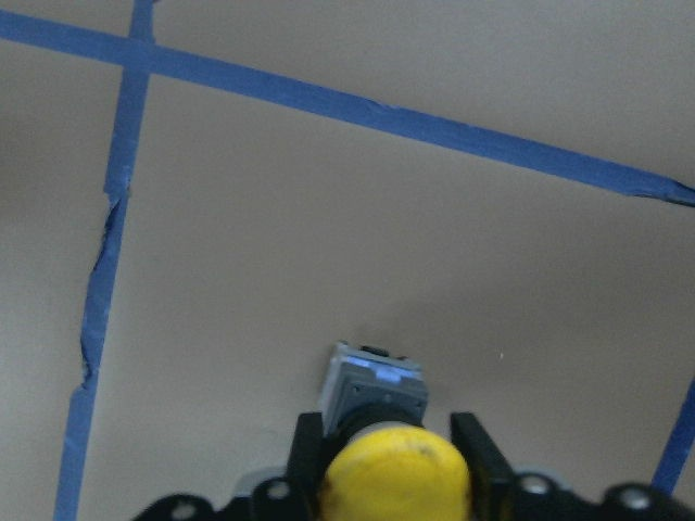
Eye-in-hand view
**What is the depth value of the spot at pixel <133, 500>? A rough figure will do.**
Around 21 centimeters.

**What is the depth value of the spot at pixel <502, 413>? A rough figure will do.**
Around 20 centimeters.

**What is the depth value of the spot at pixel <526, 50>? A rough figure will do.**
Around 18 centimeters.

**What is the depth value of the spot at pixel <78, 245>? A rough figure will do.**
Around 19 centimeters.

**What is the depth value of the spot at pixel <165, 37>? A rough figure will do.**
Around 18 centimeters.

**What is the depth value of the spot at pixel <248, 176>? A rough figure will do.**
Around 19 centimeters.

